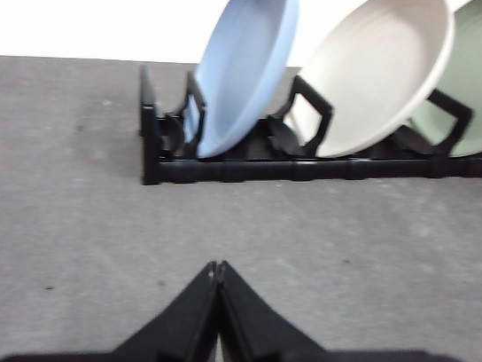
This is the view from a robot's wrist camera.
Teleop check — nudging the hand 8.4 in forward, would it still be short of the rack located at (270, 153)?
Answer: Yes
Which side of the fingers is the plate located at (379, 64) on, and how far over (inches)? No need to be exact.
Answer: Right 7 in
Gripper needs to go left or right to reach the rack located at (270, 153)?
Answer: Right
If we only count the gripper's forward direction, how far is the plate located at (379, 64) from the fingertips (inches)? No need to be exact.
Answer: 13 in
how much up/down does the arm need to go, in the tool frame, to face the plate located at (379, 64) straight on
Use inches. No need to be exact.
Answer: Up 2 in
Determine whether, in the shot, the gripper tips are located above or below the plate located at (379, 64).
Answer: Below
